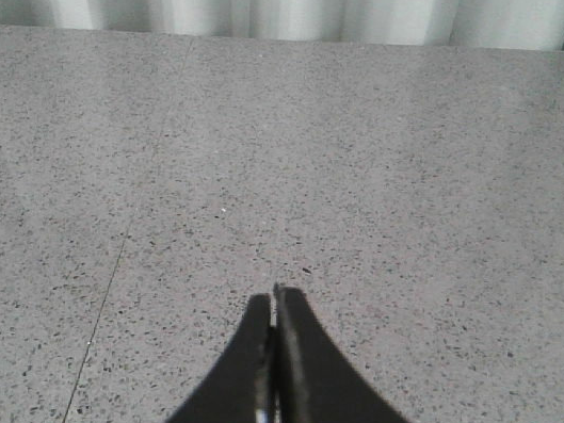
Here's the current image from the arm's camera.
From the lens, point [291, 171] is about 16.8 inches away.
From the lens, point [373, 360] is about 11.9 inches away.
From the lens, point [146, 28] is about 25.5 inches away.
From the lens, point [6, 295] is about 12.5 inches away.
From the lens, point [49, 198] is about 15.2 inches away.
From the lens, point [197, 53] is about 22.8 inches away.
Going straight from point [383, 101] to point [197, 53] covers 8.4 inches.
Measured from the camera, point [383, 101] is 20.4 inches away.
